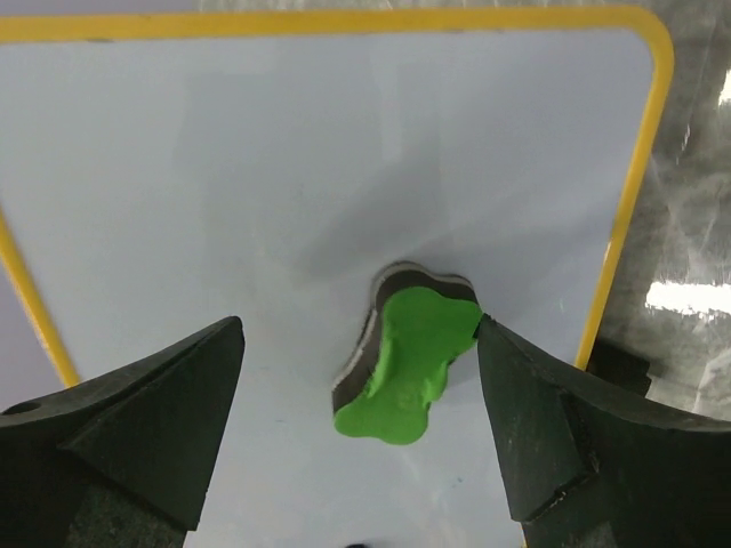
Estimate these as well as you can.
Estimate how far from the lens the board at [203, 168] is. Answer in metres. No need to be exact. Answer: 0.14 m.
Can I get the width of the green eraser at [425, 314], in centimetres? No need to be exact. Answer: 4 cm.
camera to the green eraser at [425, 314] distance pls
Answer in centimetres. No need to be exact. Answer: 15 cm.
